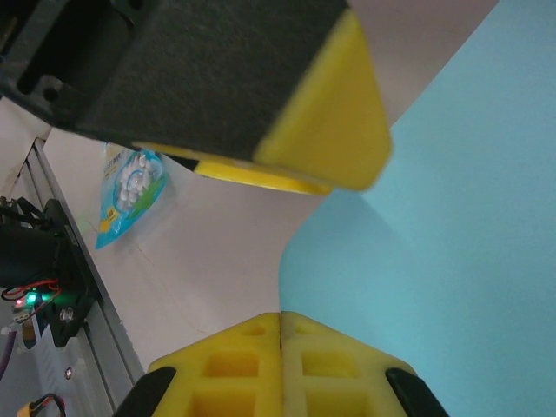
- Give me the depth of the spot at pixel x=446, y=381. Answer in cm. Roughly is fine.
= 13
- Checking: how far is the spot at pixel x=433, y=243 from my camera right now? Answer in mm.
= 143
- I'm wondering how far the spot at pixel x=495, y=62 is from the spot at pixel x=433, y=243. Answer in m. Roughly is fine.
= 0.08
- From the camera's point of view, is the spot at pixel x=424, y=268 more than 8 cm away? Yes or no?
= Yes
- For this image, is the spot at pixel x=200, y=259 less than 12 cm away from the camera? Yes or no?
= No
